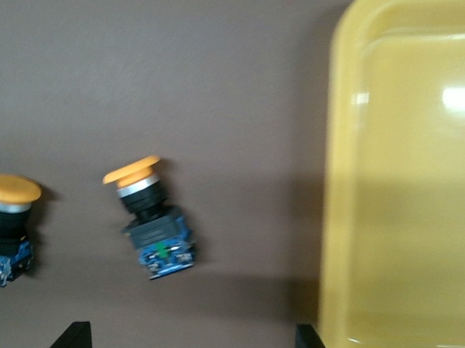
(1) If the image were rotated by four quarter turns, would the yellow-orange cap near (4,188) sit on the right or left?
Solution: left
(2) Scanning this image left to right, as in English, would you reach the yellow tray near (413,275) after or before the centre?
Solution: after
